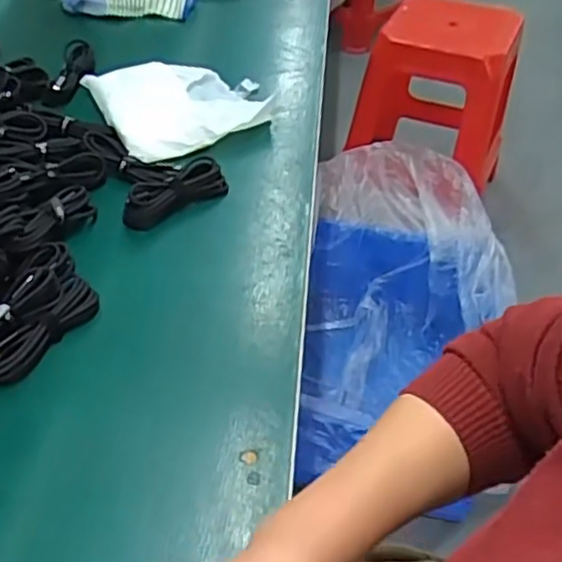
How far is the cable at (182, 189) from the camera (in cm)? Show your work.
Edge pixels: (122, 217), (222, 172)
True size ≈ 10.3 cm
Size in the image = √((222 − 122)² + (217 − 172)²) = 110 px
Focal length ≈ 670 px
Distance = focal length × true size / size in the image = 670 × 10.3 / 110 = 62.7 cm
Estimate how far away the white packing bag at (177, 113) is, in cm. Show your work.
Edge pixels: (110, 127), (273, 95)
True size ≈ 18.7 cm
Size in the image = √((273 − 110)² + (127 − 95)²) = 166 px
Distance = focal length × true size / size in the image = 670 × 18.7 / 166 = 75.5 cm
